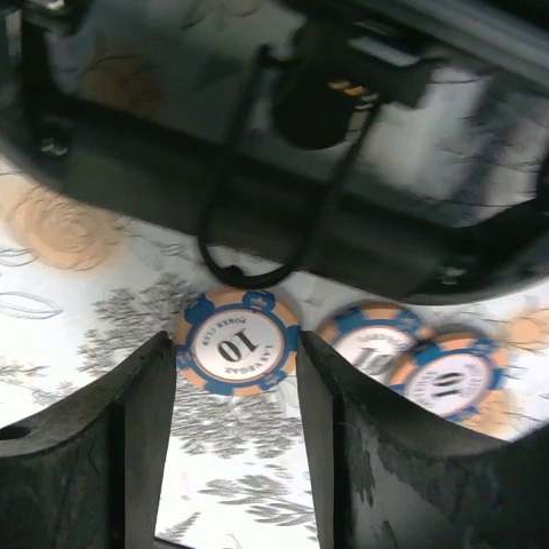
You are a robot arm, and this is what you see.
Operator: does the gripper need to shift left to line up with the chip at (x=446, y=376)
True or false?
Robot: false
